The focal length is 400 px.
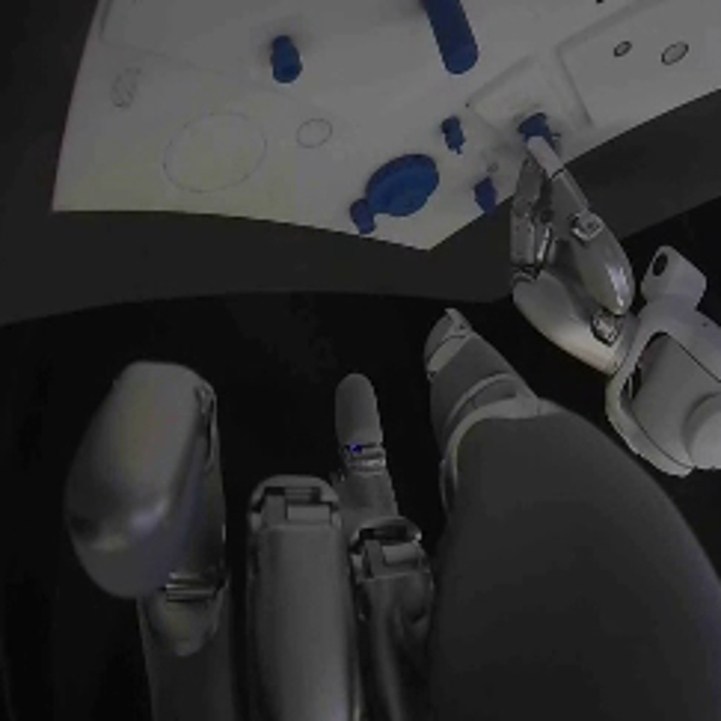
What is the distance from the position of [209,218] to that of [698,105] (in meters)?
0.445

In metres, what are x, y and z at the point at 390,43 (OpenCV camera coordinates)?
(0.009, -0.134, 0.192)

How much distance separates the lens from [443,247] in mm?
510

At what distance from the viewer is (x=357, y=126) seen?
0.856 ft

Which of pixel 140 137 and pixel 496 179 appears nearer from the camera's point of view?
pixel 140 137

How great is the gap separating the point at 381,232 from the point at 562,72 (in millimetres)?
217

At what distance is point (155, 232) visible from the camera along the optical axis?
0.932 feet

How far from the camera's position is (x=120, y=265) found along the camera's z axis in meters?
0.297

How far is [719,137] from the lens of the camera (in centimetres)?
33.3

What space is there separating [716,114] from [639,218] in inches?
11.22

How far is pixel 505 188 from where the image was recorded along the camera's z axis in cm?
38.9

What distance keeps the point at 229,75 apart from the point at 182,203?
9.6 cm

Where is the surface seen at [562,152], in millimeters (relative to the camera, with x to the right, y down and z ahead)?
(182, -169, 339)

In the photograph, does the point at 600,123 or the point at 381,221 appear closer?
the point at 600,123

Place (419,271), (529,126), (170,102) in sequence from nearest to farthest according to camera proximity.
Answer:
(170,102) < (529,126) < (419,271)

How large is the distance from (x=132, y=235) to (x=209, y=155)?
0.083 m

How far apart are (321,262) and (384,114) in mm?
202

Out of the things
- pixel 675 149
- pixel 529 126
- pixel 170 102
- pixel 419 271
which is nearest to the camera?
pixel 170 102

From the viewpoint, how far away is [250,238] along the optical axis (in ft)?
1.138

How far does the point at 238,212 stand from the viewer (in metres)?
0.302

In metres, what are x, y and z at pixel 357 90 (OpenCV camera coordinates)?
(-0.007, -0.126, 0.221)

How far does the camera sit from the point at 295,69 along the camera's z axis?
0.559 feet

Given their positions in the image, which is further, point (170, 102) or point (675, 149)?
point (675, 149)
